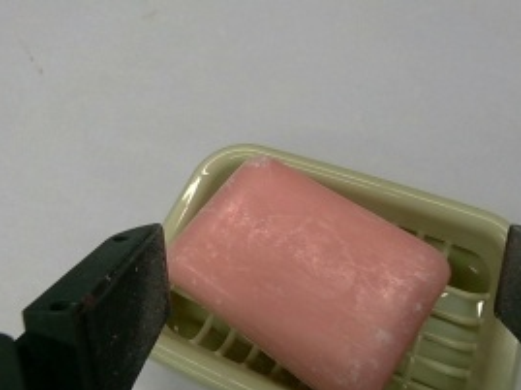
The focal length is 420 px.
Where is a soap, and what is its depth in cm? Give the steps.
Pixel: (310, 274)
Opposite edges: (203, 206), (409, 344)
Size in the image = √((409 - 203)² + (344 - 206)²) = 248 px
Physical size ≈ 7.5 cm
Distance = focal length × physical size / size in the image = 420 × 7.5 / 248 = 12.7 cm
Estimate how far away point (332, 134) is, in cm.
19.9
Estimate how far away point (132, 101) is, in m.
0.221
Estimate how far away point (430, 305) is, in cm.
12.1
